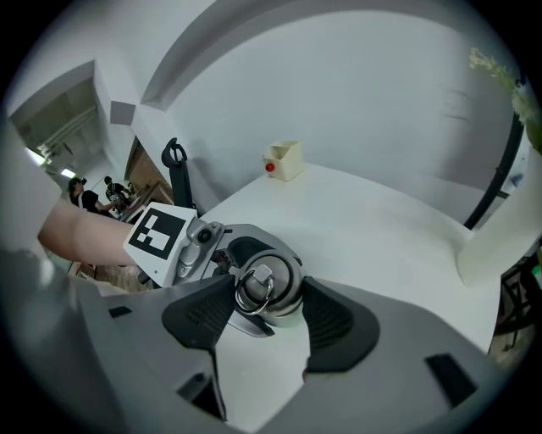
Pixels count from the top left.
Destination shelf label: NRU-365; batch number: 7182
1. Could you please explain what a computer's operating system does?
It manages the computer's hardware and lets other programs run on it.
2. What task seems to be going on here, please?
A hand-held gripper seems to be grasping a round metallic object with a ring on top.
3. Where along the depth axis is pixel (181, 168), counting from the camera (cm)? Number only.
59.7
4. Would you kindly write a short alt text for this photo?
Wide-angle view from a gripper working over a white table in a pale room.
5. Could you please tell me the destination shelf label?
NRU-365
6. Pixel (280, 103) closer than the small cream box @ (284, 158)?
No
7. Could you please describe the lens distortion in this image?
Strong fisheye, with dark corners
8. dist pixel (374, 180) to the small cream box @ (284, 158) (cm)? Number only.
50.6
